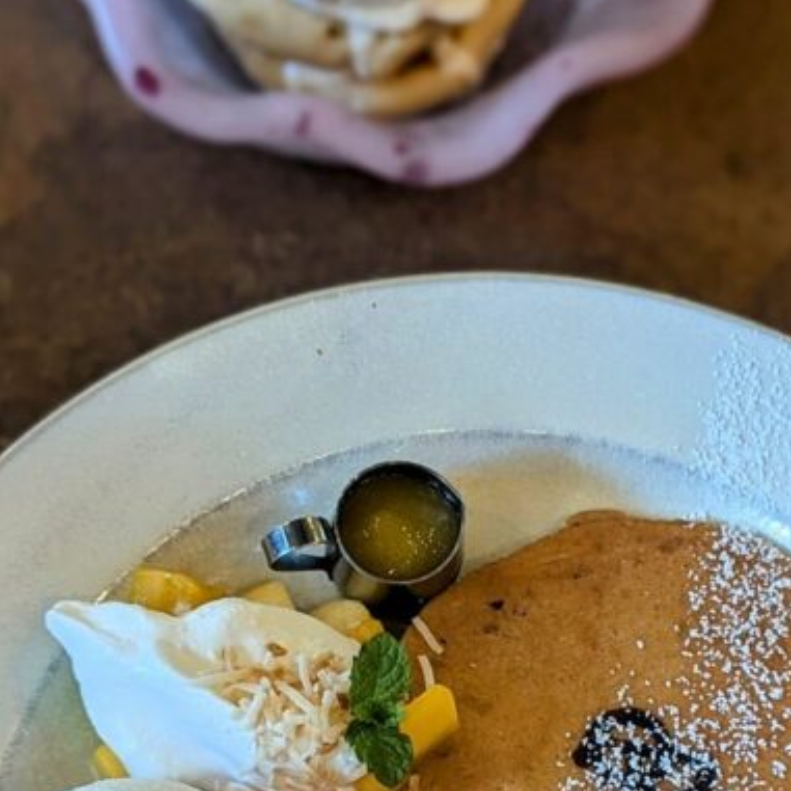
Please estimate the real-world length of the small metal creamer jug, taking its longest visible dimension. Tell me briefly.
=> around 4.5 cm
camera to the small metal creamer jug distance pls
Tell me briefly.
=> It's 47.9 cm away.
